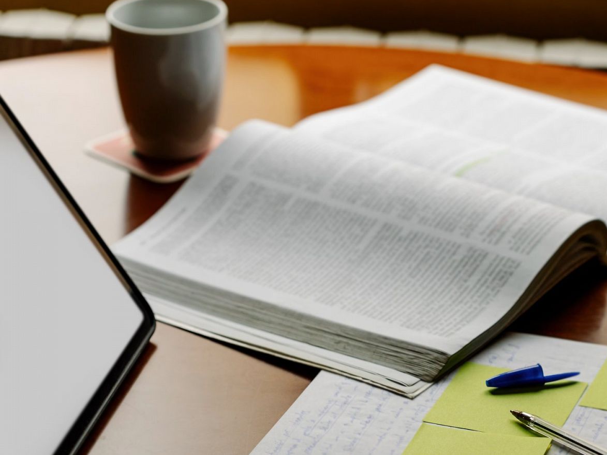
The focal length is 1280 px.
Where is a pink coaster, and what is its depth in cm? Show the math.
Pixel: (141, 166)
Edge pixels: (86, 151), (201, 161)
Span in pixels = √((201 − 86)² + (161 − 151)²) = 115 px
True span ≈ 8.2 cm
Distance = focal length × true span / span in pixels = 1280 × 8.2 / 115 = 91.3 cm
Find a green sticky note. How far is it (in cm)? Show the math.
Pixel: (498, 402)
Edge pixels: (431, 408), (577, 401)
Span in pixels = √((577 − 431)² + (408 − 401)²) = 146 px
True span ≈ 7.5 cm
Distance = focal length × true span / span in pixels = 1280 × 7.5 / 146 = 65.8 cm
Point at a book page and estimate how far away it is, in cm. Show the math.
Pixel: (347, 240)
Edge pixels: (118, 244), (598, 247)
Span in pixels = √((598 − 118)² + (247 − 244)²) = 480 px
True span ≈ 29.4 cm
Distance = focal length × true span / span in pixels = 1280 × 29.4 / 480 = 78.4 cm
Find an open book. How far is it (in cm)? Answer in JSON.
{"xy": [413, 220], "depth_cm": 79.4}
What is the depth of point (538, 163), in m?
0.893
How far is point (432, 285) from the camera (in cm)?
74.6
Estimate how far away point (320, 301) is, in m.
0.733
